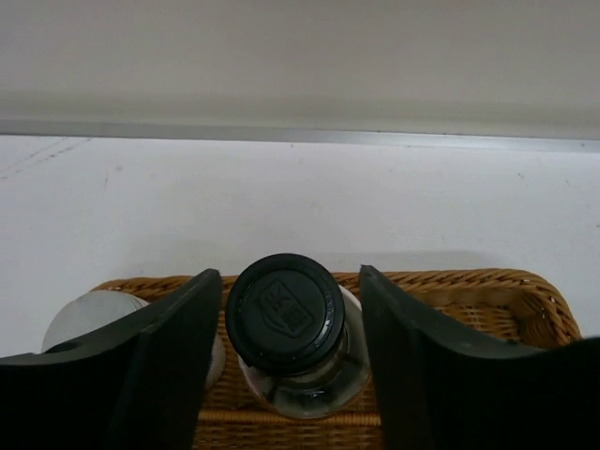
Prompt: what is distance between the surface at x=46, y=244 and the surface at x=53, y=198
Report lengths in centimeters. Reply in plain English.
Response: distance from the surface at x=46, y=244 to the surface at x=53, y=198 is roughly 6.1 centimetres

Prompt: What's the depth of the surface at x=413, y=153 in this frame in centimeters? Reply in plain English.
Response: The estimated depth of the surface at x=413, y=153 from the camera is 41.2 centimetres.

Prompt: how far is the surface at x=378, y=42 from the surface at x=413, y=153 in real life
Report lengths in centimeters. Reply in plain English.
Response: distance from the surface at x=413, y=153 to the surface at x=378, y=42 is roughly 12.7 centimetres

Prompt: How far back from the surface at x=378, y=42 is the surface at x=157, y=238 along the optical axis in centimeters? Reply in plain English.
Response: Subtracting the depth of the surface at x=378, y=42 from that of the surface at x=157, y=238 gives 6.3 centimetres.

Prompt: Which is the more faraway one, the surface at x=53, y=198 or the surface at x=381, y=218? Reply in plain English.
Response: Comparing how far the surface at x=53, y=198 and the surface at x=381, y=218 are from the camera, the farther is the surface at x=53, y=198.

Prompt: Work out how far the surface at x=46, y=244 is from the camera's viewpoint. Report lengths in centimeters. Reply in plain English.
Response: The distance from the camera to the surface at x=46, y=244 is 41.4 centimetres.

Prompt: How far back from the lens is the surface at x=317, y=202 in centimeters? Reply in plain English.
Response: In camera coordinates, the surface at x=317, y=202 has a depth of 39.9 centimetres.

